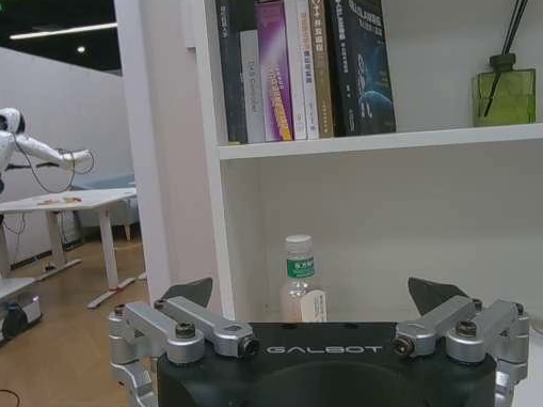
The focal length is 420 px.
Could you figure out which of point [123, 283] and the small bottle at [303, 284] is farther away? Point [123, 283].
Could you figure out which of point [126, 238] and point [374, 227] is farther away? Point [126, 238].
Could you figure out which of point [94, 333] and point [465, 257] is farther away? Point [94, 333].
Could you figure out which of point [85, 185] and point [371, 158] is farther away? Point [85, 185].
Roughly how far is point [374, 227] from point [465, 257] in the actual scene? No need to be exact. 0.2 metres.
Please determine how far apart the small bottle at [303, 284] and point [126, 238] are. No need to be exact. 5.0 metres.
